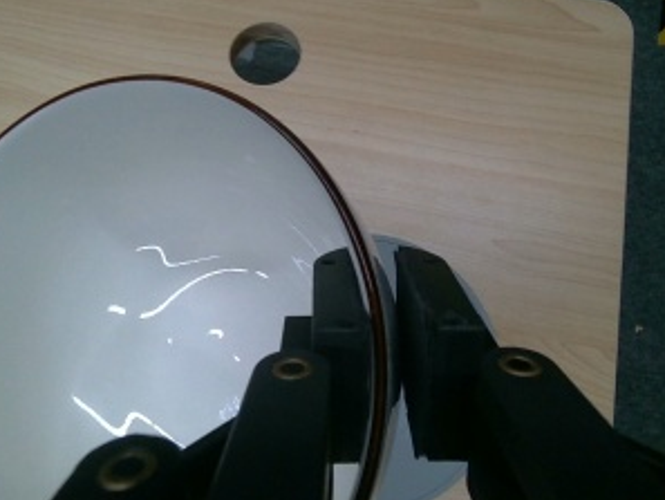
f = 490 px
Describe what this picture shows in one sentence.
A black two-fingered gripper is positioned around the dark-rimmed edge of a shiny white bowl or dish, above a light wooden table with a round hole in it.
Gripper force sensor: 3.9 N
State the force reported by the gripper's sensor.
The gripper force sensor reads 3.9 N.
Please tell me the depth of the bowl @ (119,321) as seen from the camera. No need to be exact. Use a full sentence.
The bowl @ (119,321) sits 7in from the camera.
Give me the range from the camera to pixel (444,81). No need to be exact. Use a full sentence.
Pixel (444,81) has a depth from the camera of 13in.
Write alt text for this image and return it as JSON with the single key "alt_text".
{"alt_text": "Black gripper fingers on either side of the rim of a glossy white dish over a pale wooden tabletop"}
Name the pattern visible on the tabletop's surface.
Light wood grain
Distance of pixel (413,400) from the lens? No need to be exact. Use a full sentence.
Pixel (413,400) sits 3in from the camera.
Tell me which of pixel (448,431) and pixel (583,261) sits nearer to the lens. Use a full sentence.
Between pixel (448,431) and pixel (583,261), the lens is nearest to pixel (448,431).
